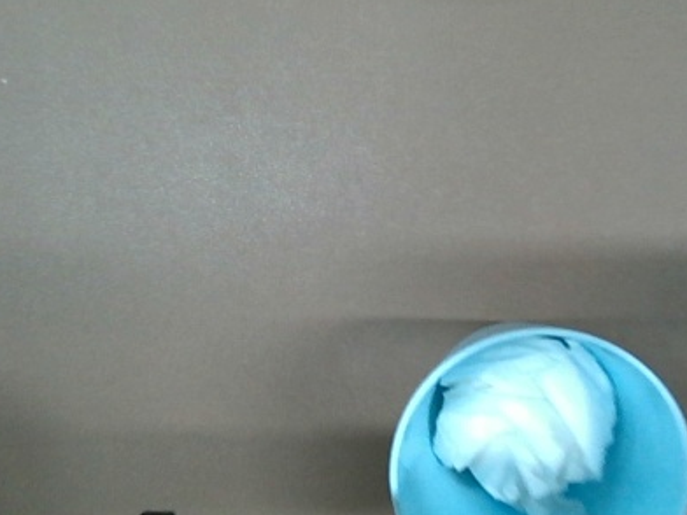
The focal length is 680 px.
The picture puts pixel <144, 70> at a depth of 26.0 cm.
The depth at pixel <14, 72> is 26.8 cm.
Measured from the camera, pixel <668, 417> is 19.0 cm away.
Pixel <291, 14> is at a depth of 25.1 cm.
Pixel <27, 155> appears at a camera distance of 26.9 cm.
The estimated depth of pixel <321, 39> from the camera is 24.9 cm.
